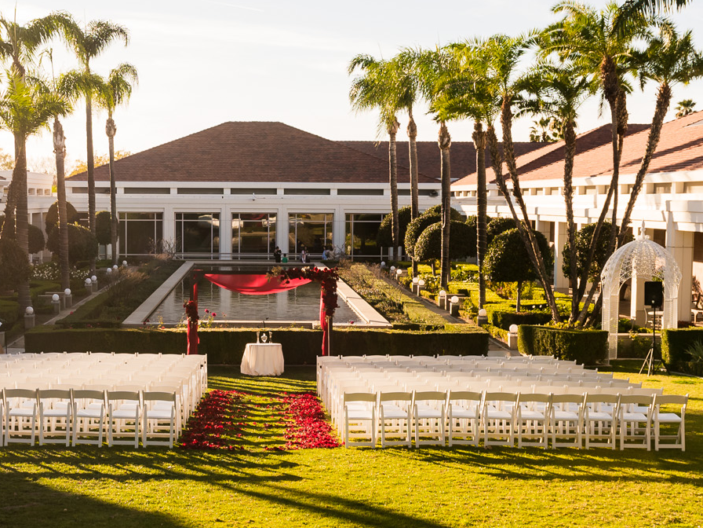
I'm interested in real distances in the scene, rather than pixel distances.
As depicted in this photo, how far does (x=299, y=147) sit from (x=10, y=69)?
104ft

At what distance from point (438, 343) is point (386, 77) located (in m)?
19.8

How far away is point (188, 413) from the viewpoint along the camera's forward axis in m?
14.4

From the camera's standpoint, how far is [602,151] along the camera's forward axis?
1756 inches

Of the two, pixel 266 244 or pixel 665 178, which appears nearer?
pixel 665 178

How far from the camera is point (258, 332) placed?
20.6 metres

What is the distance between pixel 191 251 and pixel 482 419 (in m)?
45.3

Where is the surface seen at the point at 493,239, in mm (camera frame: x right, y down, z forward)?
(4567, -854, 30931)

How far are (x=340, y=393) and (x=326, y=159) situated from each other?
155ft

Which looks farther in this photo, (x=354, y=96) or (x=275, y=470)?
(x=354, y=96)

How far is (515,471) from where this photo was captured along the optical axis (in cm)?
1202

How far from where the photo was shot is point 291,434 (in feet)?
45.7

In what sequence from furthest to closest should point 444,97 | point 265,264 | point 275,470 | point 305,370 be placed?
point 265,264, point 444,97, point 305,370, point 275,470

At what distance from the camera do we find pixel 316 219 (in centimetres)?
5698

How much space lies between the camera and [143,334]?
2129 cm

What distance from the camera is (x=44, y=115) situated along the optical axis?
27.7 m

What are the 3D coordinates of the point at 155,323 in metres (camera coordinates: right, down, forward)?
(-5.77, 1.73, 26.86)

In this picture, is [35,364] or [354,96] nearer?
[35,364]

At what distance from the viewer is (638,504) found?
34.5 ft

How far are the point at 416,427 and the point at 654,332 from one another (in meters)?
12.4

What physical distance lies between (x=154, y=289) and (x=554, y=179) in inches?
739

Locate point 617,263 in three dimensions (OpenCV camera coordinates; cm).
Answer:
(599, -5, 2193)

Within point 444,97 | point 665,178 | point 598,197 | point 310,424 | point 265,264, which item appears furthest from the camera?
point 265,264
